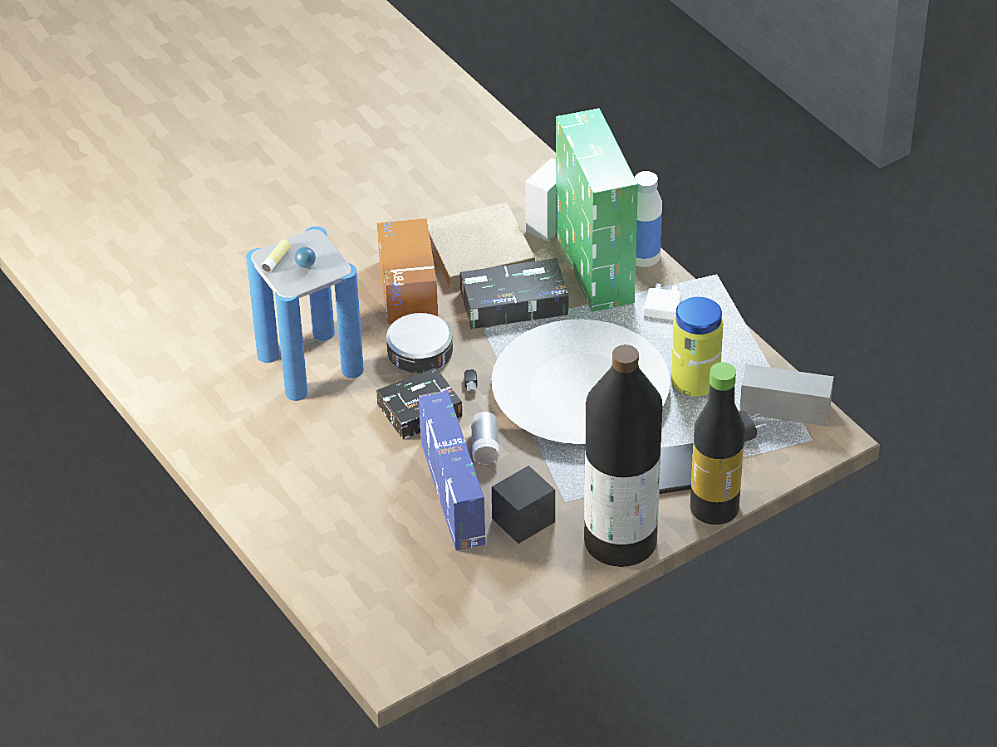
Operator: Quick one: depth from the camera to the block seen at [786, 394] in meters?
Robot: Approx. 3.24 m
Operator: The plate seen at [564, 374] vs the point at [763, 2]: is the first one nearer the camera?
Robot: Yes
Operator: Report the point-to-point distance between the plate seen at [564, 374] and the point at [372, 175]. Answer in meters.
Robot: Approx. 0.48 m
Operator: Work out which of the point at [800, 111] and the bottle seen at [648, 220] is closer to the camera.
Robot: The bottle seen at [648, 220]
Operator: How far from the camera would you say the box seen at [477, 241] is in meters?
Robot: Approx. 3.49 m
